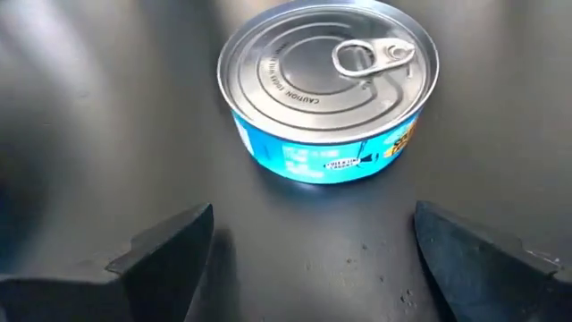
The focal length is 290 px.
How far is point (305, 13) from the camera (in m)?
0.12
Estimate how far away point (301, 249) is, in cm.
10.8
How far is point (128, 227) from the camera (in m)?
0.12
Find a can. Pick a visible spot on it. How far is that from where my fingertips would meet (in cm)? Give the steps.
Where the fingertips would meet: at (315, 214), depth ≈ 11.0 cm
Can: at (328, 67), depth ≈ 10.8 cm
Ahead = object depth - fingertip depth = 10.8 - 11.0 = -0.2 cm
Right of the fingertips ≈ 0.5 cm
Down from the fingertips ≈ -5.5 cm
Straight-line distance = sqrt(ahead^2 + right^2 + down^2) = sqrt((-0.2)^2 + 0.5^2 + (-5.5)^2) = 5.5 cm
